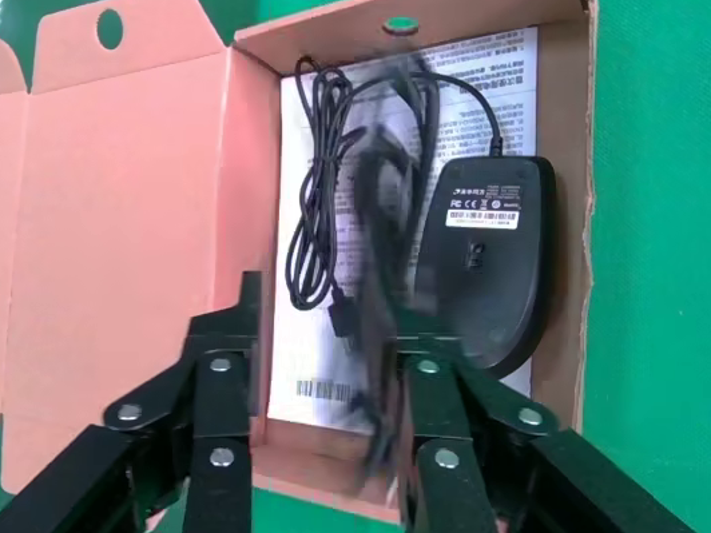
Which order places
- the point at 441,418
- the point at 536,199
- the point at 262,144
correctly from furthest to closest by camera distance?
the point at 262,144
the point at 536,199
the point at 441,418

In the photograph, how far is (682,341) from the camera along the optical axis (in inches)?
9.54

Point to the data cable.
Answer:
(386, 249)

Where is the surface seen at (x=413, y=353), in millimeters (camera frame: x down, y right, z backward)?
(19, 12, -130)

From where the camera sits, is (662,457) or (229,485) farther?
(662,457)

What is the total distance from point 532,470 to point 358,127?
0.217 m

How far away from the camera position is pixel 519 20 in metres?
0.264

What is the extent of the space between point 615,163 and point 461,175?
0.062m

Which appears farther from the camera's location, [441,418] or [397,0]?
[397,0]

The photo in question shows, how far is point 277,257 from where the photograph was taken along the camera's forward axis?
316 millimetres

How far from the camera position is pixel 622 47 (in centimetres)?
25.8

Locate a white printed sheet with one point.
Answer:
(503,86)

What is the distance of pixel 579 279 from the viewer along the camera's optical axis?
0.257 metres

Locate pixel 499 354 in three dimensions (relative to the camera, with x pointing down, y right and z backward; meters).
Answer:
(0.035, 0.055, -0.236)

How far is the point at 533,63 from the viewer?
0.267 meters

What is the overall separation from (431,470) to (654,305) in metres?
0.186

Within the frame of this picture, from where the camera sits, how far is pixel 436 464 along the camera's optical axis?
0.096 metres

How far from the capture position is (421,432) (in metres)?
0.103

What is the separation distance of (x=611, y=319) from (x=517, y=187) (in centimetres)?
6.8
